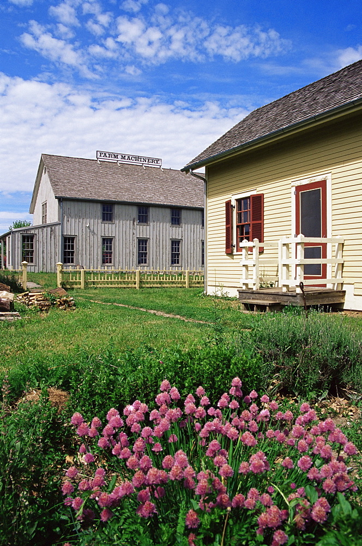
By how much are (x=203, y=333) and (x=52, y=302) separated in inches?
204

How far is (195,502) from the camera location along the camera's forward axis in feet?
5.57

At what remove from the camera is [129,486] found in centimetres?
169

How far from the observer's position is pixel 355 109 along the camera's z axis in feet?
29.6

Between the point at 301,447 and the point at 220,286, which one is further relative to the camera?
the point at 220,286

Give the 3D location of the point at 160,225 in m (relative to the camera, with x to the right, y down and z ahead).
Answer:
(-1.51, -3.40, 30.47)

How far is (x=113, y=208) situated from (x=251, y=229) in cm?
1815

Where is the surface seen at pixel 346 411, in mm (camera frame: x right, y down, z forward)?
(1473, 1230, 3766)

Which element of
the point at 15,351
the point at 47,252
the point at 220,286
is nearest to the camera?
the point at 15,351

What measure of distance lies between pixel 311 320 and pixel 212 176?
10091 mm

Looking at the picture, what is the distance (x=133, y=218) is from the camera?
96.9 ft

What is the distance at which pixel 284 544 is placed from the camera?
169cm

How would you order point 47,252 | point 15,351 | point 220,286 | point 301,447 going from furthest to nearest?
point 47,252 > point 220,286 > point 15,351 > point 301,447

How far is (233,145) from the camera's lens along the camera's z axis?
41.3ft

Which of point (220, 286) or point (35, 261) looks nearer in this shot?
point (220, 286)

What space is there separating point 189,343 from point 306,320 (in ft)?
5.56

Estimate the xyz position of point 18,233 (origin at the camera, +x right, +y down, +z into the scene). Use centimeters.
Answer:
(-1026, -247, 2677)

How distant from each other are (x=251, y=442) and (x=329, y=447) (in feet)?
1.10

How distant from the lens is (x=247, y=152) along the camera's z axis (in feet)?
40.8

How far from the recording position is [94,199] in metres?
27.8

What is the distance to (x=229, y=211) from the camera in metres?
13.3

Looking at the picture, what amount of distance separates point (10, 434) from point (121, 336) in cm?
378
